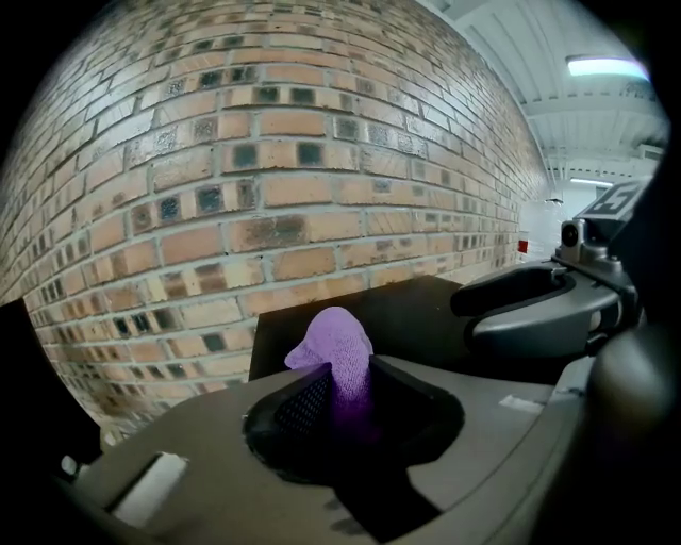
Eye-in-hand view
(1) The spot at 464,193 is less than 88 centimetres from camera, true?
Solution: yes
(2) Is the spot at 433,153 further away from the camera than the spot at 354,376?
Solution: yes
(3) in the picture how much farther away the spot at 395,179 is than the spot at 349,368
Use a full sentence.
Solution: The depth gap between the spot at 349,368 and the farther spot at 395,179 is 22 centimetres.
